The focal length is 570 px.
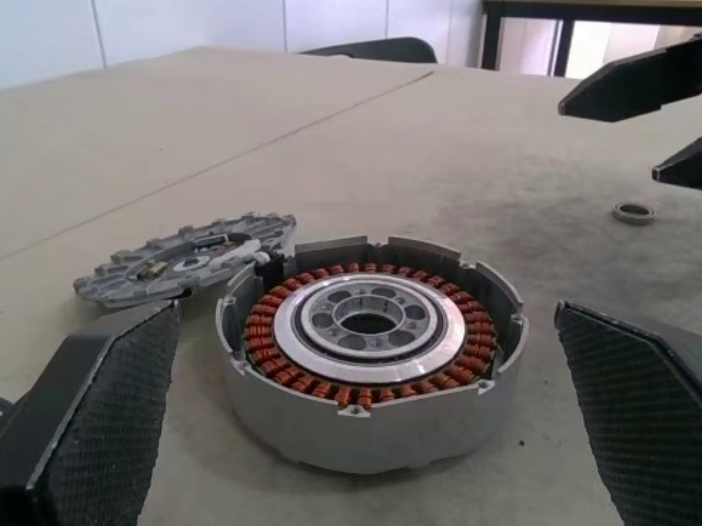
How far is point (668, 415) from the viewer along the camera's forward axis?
0.07 meters

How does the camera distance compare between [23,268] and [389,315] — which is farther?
[23,268]

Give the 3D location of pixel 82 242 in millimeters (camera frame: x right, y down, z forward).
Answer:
(-131, -10, 266)

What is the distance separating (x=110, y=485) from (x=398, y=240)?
151 millimetres

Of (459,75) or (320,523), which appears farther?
(459,75)

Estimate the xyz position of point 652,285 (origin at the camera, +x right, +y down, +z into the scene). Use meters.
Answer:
(0.122, 0.009, 0.234)

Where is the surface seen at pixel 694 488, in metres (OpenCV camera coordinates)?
(0.041, 0.027, 0.069)

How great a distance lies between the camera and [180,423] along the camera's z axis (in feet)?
0.54

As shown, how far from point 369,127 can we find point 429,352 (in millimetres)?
308

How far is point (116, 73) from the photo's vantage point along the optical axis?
643 mm

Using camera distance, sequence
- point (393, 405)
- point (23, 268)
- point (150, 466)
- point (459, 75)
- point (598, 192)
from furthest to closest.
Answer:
point (459, 75) → point (598, 192) → point (23, 268) → point (393, 405) → point (150, 466)

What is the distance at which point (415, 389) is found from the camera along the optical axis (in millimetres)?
152

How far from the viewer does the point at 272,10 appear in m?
0.89

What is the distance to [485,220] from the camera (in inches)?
11.34

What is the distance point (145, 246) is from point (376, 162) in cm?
17.4

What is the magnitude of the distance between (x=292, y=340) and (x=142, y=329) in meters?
0.08

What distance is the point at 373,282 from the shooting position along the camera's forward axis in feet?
0.63

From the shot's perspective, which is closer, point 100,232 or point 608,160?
point 100,232

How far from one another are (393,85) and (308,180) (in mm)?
279

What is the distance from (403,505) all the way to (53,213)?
0.822ft

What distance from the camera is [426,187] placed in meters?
0.33

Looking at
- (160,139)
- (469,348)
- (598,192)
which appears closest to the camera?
(469,348)

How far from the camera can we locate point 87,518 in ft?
0.20
